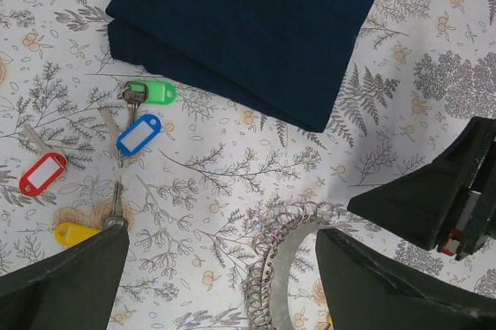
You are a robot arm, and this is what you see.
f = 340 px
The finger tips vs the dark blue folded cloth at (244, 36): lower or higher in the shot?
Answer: lower
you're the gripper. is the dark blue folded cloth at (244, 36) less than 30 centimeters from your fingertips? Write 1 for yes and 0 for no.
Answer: 1
